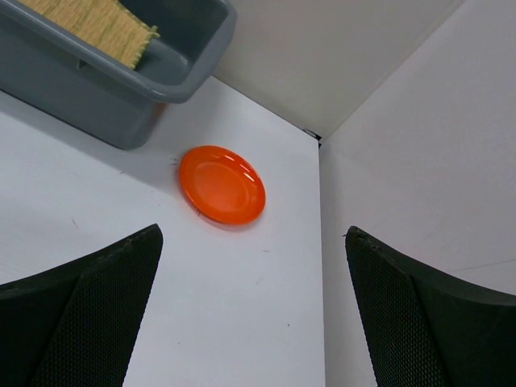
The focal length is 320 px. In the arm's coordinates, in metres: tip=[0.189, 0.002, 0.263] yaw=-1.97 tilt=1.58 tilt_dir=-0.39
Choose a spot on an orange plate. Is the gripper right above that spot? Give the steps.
Orange plate: pixel (221, 183)
Going straight down, the gripper lands at: (129, 352)
Gap right in the image ≈ 0.072 m
Gap up in the image ≈ 0.266 m
Image right, in the arm's axes = (cos(yaw), sin(yaw)) = (cos(-1.97), sin(-1.97)) = (-0.389, -0.921)
Image up, in the arm's axes = (-sin(yaw), cos(yaw)) = (0.921, -0.389)
Move = gap right × image right + gap up × image up = 0.072 × (-0.389, -0.921) + 0.266 × (0.921, -0.389) = (0.217, -0.170) m
Goal = tip + move = (0.189, 0.002) + (0.217, -0.170) = (0.406, -0.168) m
Length of the move = √(0.217² + (-0.170)²) = 0.276 m
Lined up (within 0.02 m)? 0.276 ≥ 0.02, so no
